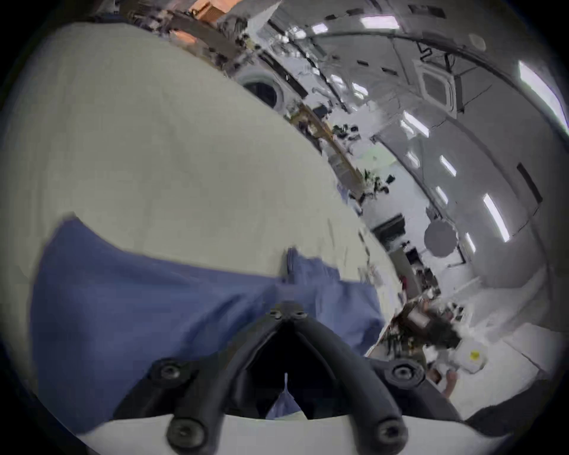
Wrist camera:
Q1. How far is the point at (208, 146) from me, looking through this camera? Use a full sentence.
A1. Relative to the camera, the point at (208, 146) sits at a depth of 0.224 metres.

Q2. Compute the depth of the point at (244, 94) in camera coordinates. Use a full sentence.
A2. The distance between the lens and the point at (244, 94) is 0.593 metres.

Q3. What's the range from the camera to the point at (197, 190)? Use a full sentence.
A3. The camera is separated from the point at (197, 190) by 0.175 metres.

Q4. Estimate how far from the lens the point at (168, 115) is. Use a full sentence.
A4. The camera sees the point at (168, 115) at a depth of 0.179 metres.

